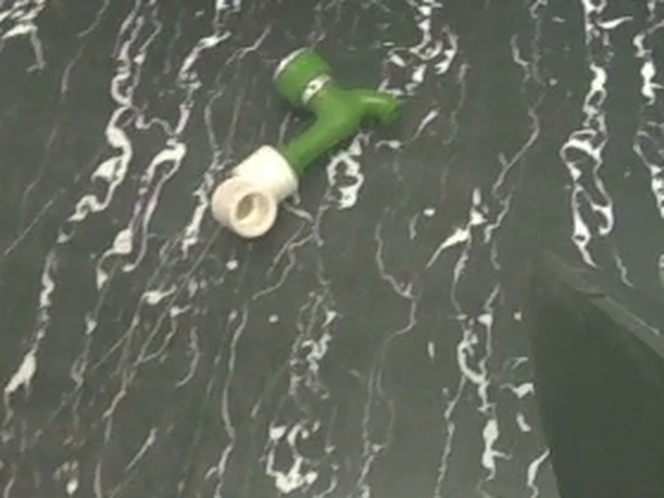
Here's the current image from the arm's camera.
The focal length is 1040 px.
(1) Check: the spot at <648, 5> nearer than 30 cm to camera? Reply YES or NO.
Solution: NO
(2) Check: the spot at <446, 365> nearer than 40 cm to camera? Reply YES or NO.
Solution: NO
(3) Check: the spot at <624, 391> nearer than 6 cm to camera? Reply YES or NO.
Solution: NO
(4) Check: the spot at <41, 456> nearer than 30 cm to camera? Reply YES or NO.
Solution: NO
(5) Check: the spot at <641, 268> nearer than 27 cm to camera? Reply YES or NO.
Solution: NO
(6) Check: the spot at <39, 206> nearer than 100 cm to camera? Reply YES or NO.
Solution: YES
